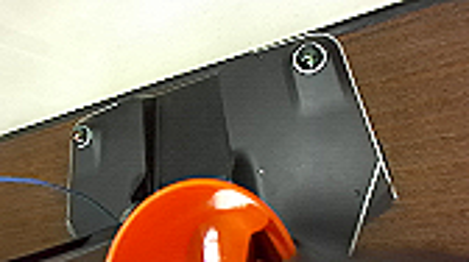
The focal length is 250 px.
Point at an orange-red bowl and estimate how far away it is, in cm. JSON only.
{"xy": [205, 227], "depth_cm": 14.4}
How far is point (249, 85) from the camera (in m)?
0.478
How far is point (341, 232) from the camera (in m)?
0.362
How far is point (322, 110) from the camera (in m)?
0.418
